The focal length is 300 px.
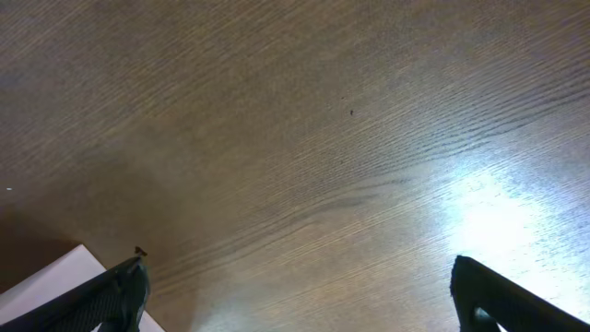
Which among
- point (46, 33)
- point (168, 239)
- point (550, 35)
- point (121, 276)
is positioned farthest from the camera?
point (168, 239)

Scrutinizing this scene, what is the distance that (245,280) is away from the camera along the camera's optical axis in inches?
13.25

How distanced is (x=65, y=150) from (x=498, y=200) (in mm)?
431

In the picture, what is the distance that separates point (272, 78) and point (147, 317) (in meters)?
0.322

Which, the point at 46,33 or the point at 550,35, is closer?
the point at 550,35

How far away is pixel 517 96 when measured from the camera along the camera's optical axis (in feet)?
0.842

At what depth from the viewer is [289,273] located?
1.082 ft

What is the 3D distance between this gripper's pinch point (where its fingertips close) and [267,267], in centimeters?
24.9

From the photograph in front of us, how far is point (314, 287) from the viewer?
334mm

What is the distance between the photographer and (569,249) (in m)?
0.300

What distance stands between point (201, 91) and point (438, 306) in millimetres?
339

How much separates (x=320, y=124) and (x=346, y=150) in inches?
1.39

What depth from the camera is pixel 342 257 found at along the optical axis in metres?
0.319

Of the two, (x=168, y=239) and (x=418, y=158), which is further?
(x=168, y=239)

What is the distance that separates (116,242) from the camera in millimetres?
330

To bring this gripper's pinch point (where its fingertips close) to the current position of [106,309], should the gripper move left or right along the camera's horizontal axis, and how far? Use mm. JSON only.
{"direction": "left", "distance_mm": 47}

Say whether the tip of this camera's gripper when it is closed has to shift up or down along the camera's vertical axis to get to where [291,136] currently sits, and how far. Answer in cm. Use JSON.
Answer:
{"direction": "up", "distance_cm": 6.2}

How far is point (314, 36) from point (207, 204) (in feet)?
0.626

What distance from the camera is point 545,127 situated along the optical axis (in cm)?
26.4

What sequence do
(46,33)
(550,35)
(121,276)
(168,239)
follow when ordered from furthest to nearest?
(168,239), (46,33), (550,35), (121,276)

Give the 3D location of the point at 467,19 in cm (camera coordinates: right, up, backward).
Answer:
(14.3, 11.8, -24.0)

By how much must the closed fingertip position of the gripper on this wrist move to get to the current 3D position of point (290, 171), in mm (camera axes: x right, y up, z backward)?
(-1, 29, -196)

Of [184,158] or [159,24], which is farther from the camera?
[184,158]

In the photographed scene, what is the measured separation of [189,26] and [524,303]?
0.909 feet

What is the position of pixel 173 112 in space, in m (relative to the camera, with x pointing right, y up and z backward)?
(-0.111, 0.049, -0.278)

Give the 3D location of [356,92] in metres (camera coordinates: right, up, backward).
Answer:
(0.056, 0.064, -0.264)

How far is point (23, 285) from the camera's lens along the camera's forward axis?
303mm
